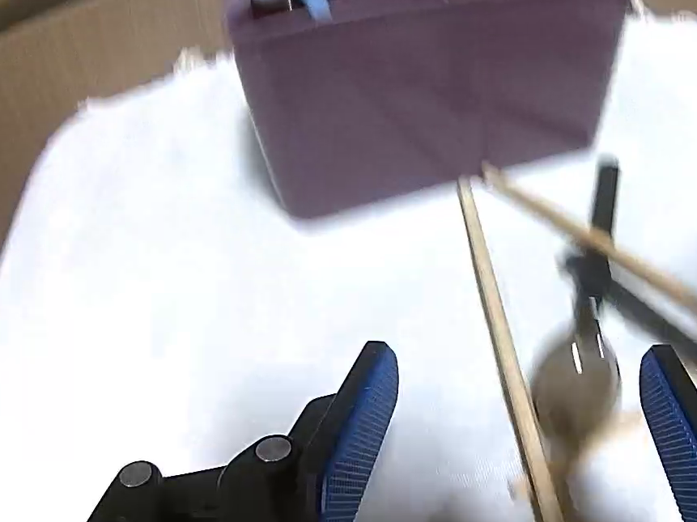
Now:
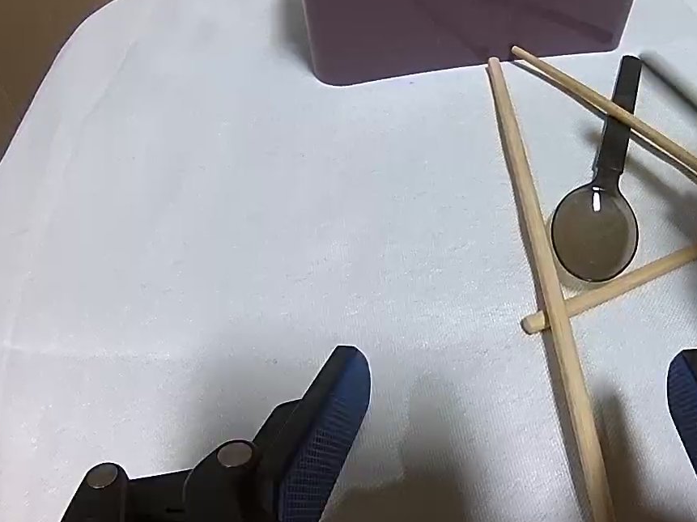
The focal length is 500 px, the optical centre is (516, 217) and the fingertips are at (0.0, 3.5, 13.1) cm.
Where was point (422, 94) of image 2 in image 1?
[394, 228]
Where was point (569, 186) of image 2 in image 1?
[548, 331]
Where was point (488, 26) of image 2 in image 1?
[459, 141]
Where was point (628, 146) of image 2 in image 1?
[607, 274]
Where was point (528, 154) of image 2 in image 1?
[504, 299]
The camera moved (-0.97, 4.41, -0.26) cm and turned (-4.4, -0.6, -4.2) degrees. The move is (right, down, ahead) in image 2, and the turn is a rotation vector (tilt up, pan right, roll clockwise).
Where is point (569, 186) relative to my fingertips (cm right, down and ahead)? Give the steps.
Same point in image 1: (548, 331)
Lens distortion: small
Corrected for the turn = (548, 331) rotated by (4.4, 0.6, 4.2) degrees = (546, 294)
Shift in y = 294 - 186 = 108 px
Pixels from centre = 294 - 217 = 77 px
Depth = (focal length * move down - pixels from centre * move ahead) / shift = (500 * 4.41 - 77 * (-0.26)) / 108 = (2205 - (-20.02)) / 108 = 2225.02 / 108 = 20.6 cm
Right of the camera = (x - centre x) * depth / focal length = (569 - 516) * 20.6 / 500 = 2.2 cm
Down from the camera = (y - centre y) * depth / focal length = (186 - 217) * 20.6 / 500 = -1.3 cm
From the fingertips = (right, down, depth) - fingertips = (2.2, -1.3, 20.6) - (0.0, 3.5, 13.1) = (2.2, -4.8, 7.5) cm
Would the fingertips close on that exact spot? no
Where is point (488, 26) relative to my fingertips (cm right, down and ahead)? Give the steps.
Same point in image 1: (459, 141)
Lens distortion: too large to triangulate
Estimated depth ~ 24.1 cm
Right of the camera ~ -1.4 cm
Down from the camera ~ -9.7 cm
From the fingertips = (right, down, depth) - fingertips = (-1.4, -9.7, 24.1) - (0.0, 3.5, 13.1) = (-1.4, -13.2, 11.0) cm
Would the fingertips close on that exact spot? no
